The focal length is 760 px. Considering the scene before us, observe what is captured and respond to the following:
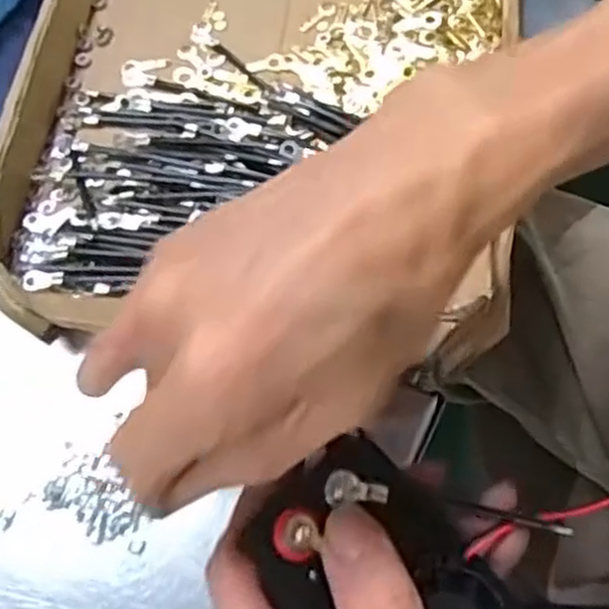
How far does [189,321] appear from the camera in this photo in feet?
0.637

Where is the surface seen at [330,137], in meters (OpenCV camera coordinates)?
(0.012, -0.079, 0.354)

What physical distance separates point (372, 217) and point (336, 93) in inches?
7.16

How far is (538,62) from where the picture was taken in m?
0.229

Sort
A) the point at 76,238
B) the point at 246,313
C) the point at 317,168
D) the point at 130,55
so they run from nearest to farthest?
the point at 246,313
the point at 317,168
the point at 76,238
the point at 130,55

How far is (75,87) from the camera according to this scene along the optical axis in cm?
38.0

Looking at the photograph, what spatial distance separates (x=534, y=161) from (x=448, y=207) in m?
0.031

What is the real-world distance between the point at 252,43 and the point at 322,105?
0.190 ft

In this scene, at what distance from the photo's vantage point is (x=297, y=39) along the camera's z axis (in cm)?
38.7

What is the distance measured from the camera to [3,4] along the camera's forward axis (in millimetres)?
407

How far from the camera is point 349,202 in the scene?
206 mm

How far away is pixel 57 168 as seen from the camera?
35.8 cm

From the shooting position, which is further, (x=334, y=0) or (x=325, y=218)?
(x=334, y=0)

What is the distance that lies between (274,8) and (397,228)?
0.785 ft

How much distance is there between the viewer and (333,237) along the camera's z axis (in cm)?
19.9

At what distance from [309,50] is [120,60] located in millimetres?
95

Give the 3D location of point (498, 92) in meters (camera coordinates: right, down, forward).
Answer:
(0.058, -0.064, 0.222)

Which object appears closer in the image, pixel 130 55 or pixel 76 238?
pixel 76 238

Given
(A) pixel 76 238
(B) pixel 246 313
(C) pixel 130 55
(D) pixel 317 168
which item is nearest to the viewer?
(B) pixel 246 313

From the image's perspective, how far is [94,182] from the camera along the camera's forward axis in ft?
1.159

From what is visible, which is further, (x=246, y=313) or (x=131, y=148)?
(x=131, y=148)

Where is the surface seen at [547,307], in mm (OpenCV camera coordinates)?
(123, 1, 379)
